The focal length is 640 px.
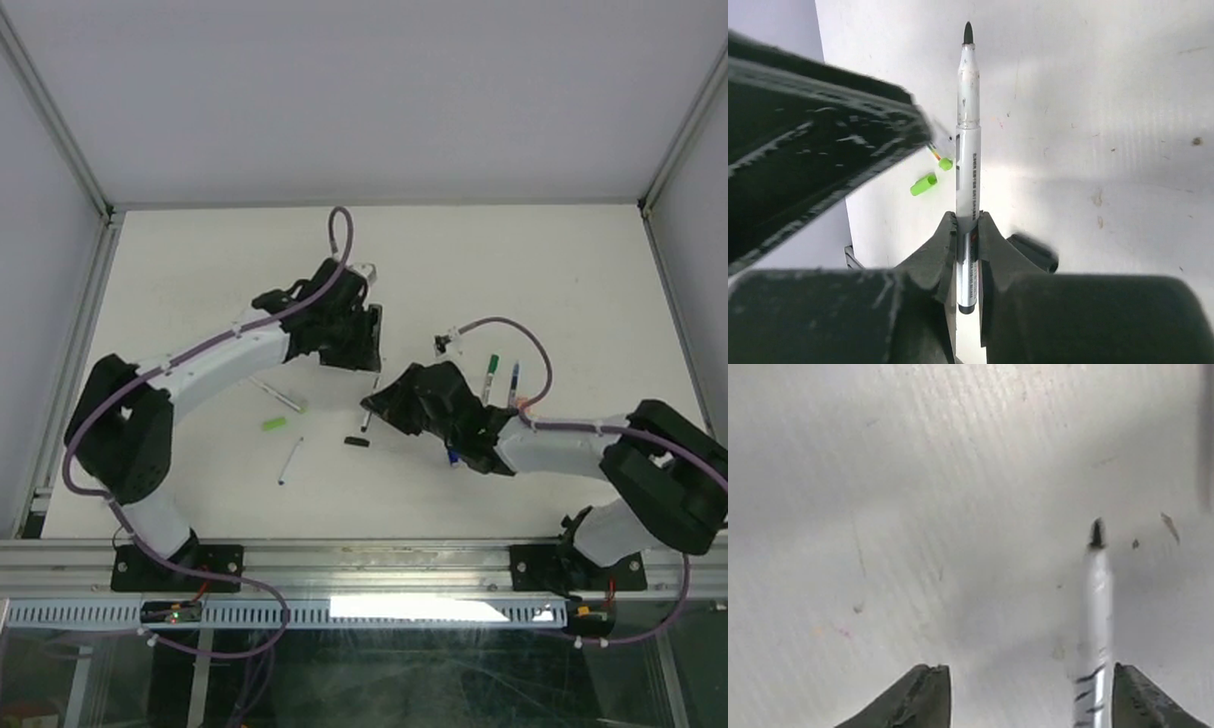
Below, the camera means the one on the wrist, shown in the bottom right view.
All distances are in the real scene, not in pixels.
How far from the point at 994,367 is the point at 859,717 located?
0.15 meters

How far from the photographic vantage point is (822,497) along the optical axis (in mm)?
218

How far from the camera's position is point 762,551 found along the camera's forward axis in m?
0.22

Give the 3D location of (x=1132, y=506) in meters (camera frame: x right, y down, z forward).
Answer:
(0.063, -0.015, 0.245)

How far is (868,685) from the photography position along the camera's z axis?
238mm

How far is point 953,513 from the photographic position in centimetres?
23.0

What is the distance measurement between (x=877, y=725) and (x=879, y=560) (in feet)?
0.43

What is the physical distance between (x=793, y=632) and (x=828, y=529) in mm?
39

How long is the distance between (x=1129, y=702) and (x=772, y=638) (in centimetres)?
14.7

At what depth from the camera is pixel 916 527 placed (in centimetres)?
22.8

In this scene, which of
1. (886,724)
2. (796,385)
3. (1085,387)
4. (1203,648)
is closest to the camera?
(886,724)

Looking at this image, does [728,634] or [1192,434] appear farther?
[1192,434]

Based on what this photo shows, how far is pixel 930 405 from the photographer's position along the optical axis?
8.61 inches

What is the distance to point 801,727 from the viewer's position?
236 mm

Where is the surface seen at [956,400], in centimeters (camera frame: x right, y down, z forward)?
(-0.4, -4.9, 22.0)

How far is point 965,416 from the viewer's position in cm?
22.2

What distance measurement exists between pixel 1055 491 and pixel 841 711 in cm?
11.4

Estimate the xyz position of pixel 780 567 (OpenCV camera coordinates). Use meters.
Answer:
(-0.064, 0.008, 0.221)

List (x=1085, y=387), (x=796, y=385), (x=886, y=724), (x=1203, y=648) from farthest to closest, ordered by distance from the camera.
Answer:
(x=1203, y=648)
(x=1085, y=387)
(x=796, y=385)
(x=886, y=724)

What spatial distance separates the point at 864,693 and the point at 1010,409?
0.383ft

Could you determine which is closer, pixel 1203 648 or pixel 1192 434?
pixel 1192 434

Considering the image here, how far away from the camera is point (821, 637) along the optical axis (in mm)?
230

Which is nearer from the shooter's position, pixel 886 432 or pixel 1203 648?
pixel 886 432
